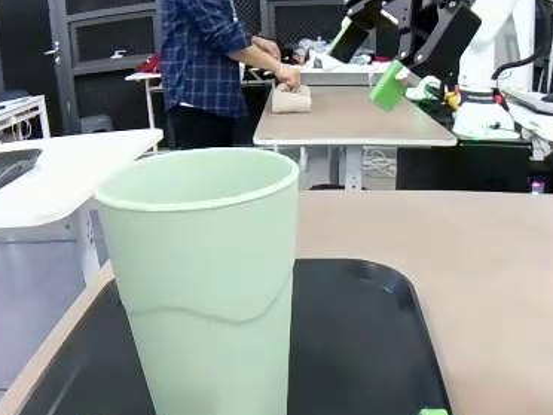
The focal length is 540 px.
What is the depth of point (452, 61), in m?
0.350
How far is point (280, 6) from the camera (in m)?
4.216
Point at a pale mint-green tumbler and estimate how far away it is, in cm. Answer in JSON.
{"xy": [199, 225], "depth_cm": 19.3}
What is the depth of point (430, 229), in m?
0.581
